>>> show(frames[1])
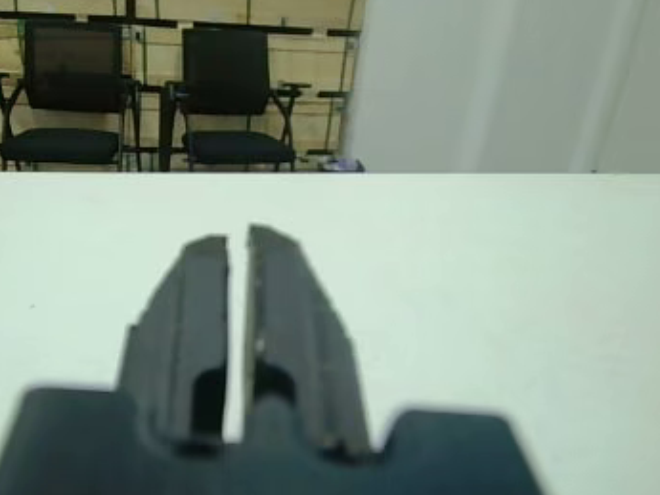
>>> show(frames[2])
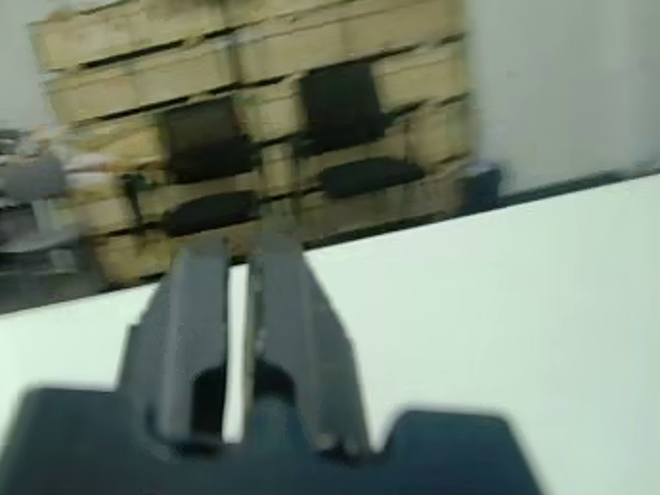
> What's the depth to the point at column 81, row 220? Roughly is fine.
248 cm
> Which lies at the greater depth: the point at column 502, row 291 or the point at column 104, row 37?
the point at column 104, row 37
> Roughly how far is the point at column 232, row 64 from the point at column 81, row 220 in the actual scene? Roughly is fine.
99 cm
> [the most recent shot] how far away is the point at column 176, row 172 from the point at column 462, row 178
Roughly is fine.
123 cm
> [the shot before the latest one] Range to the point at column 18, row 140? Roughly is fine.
202 cm
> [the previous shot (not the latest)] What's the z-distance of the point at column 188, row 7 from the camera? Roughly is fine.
237 cm
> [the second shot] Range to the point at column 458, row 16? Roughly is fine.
259 cm
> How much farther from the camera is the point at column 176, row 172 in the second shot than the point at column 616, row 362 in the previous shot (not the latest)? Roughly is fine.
205 cm
